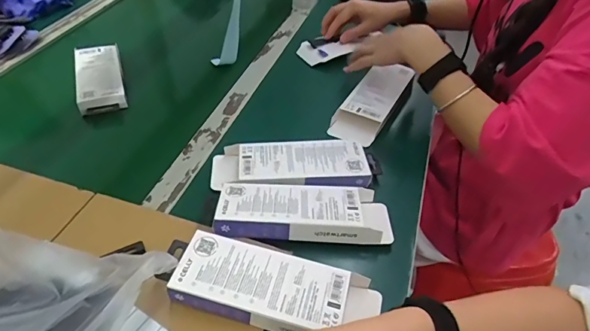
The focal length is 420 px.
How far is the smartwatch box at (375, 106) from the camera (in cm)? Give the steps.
Endpoints: (396, 64), (345, 139)
True size ≈ 14.5 cm
Size in pixels = √((396 − 345)² + (139 − 64)²) = 91 px
Distance = focal length × true size ÷ size in pixels = 420 × 14.5 ÷ 91 = 66.9 cm
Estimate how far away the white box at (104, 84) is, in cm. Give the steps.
Endpoints: (92, 46), (103, 112)
True size ≈ 11.6 cm
Size in pixels = √((103 − 92)² + (112 − 46)²) = 67 px
Distance = focal length × true size ÷ size in pixels = 420 × 11.6 ÷ 67 = 72.7 cm
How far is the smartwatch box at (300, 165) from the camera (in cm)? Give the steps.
Endpoints: (212, 166), (368, 163)
True size ≈ 21.0 cm
Size in pixels = √((368 − 212)² + (166 − 163)²) = 156 px
Distance = focal length × true size ÷ size in pixels = 420 × 21.0 ÷ 156 = 56.5 cm
